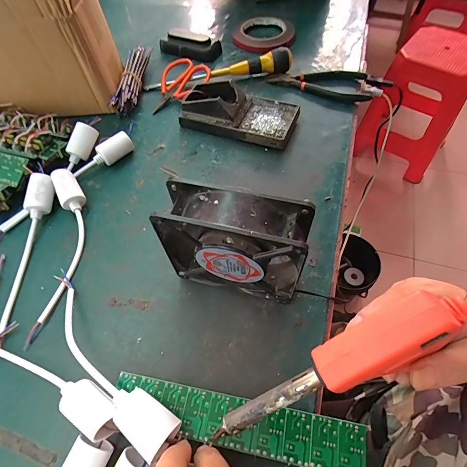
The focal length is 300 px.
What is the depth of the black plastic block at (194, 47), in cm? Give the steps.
Opposite edges: (161, 38), (222, 52)
Actual size across the line of sight: about 11.3 cm
Size in the image = sqrt((222 - 161)^2 + (52 - 38)^2) = 63 px
Distance from the camera = focal length * actual size / size in the image = 300 * 11.3 / 63 = 53.8 cm
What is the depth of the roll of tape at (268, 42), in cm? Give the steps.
Opposite edges: (232, 35), (295, 35)
Actual size across the line of sight: about 11.6 cm
Size in the image = 295 - 232 = 63 px
Distance from the camera = focal length * actual size / size in the image = 300 * 11.6 / 63 = 55.2 cm
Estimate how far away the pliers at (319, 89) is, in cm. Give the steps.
Opposite edges: (273, 75), (371, 99)
Actual size across the line of sight: about 15.8 cm
Size in the image = sqrt((371 - 273)^2 + (99 - 75)^2) = 101 px
Distance from the camera = focal length * actual size / size in the image = 300 * 15.8 / 101 = 46.9 cm
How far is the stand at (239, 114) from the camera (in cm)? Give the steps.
Opposite edges: (184, 98), (296, 124)
Actual size across the line of sight: about 16.3 cm
Size in the image = sqrt((296 - 184)^2 + (124 - 98)^2) = 115 px
Distance from the camera = focal length * actual size / size in the image = 300 * 16.3 / 115 = 42.5 cm
